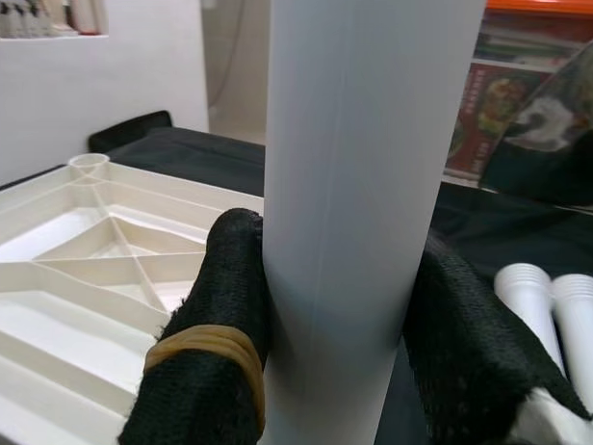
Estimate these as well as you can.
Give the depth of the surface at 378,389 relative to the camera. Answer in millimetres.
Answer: 87 millimetres
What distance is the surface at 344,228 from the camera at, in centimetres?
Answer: 6.2 centimetres
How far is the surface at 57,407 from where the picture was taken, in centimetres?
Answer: 26.1 centimetres
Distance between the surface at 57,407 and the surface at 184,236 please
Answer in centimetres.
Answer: 19.7 centimetres
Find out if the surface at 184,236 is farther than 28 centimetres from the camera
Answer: yes
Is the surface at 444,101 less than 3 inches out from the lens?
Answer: yes
